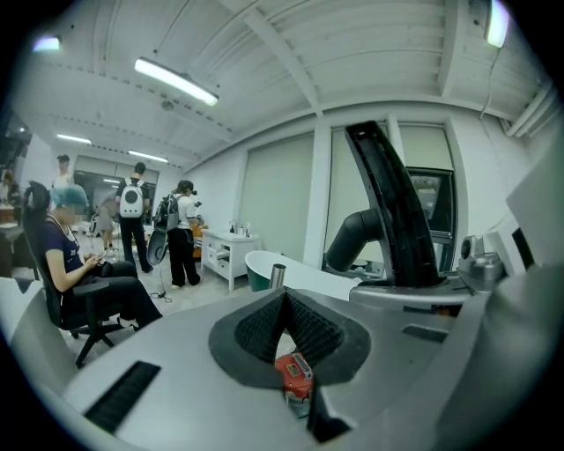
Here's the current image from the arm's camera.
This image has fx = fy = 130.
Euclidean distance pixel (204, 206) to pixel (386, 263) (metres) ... 3.85
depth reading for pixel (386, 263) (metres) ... 0.11
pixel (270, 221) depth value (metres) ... 2.20
